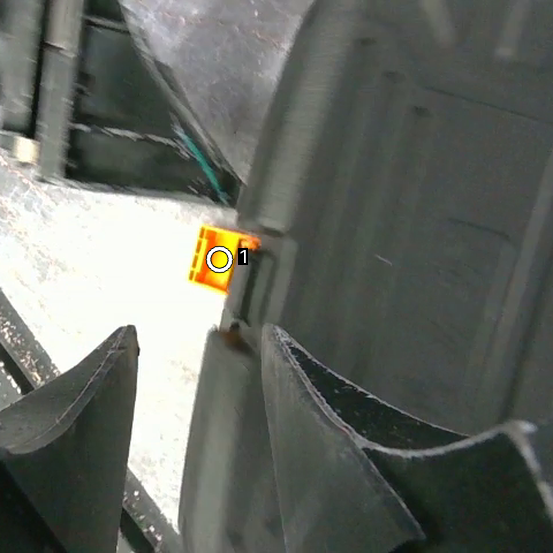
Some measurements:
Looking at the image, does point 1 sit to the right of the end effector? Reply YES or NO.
YES
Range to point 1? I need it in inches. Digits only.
11.6
